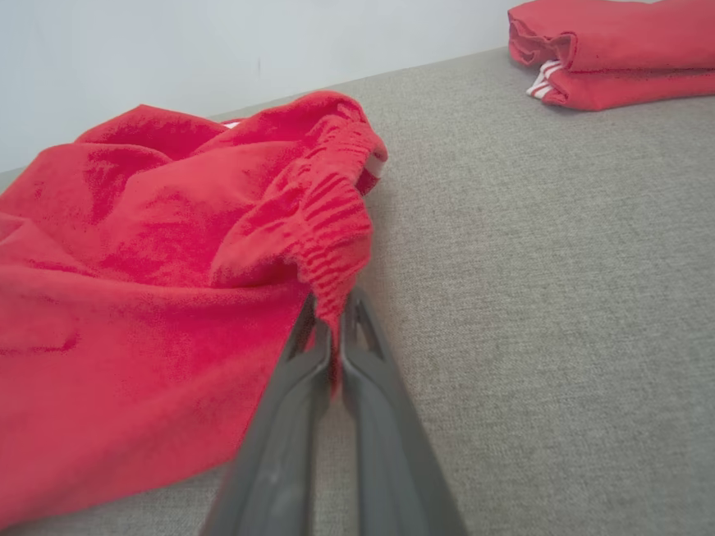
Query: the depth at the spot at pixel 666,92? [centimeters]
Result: 24.5 centimeters.
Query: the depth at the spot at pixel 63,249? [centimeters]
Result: 19.9 centimeters.
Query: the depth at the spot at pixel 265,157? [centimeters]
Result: 21.0 centimeters.
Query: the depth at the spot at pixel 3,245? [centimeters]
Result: 19.3 centimeters.
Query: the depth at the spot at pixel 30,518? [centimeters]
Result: 13.7 centimeters.
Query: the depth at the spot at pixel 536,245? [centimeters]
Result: 18.1 centimeters.
